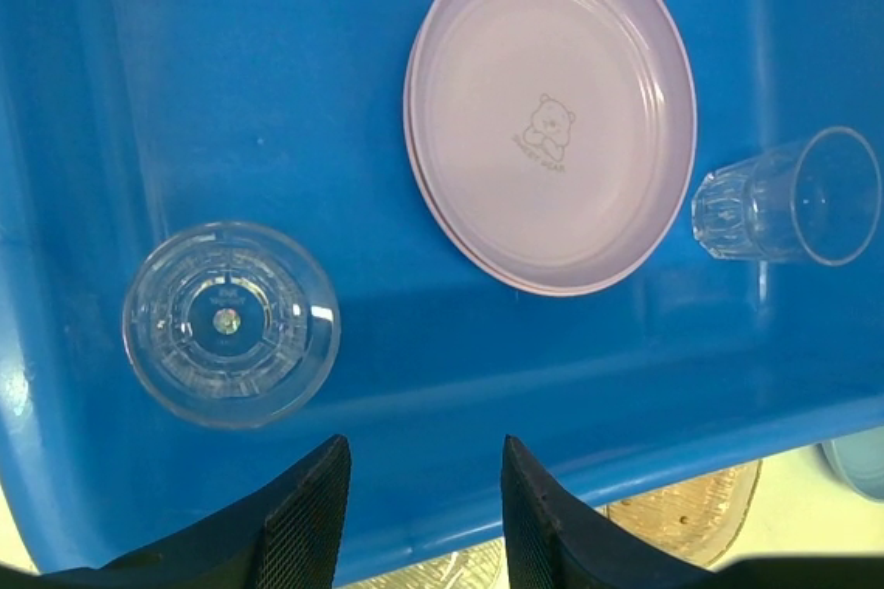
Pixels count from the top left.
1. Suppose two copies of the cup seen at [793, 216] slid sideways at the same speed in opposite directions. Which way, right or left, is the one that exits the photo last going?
left
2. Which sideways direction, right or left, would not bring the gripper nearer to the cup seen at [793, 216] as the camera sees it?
left
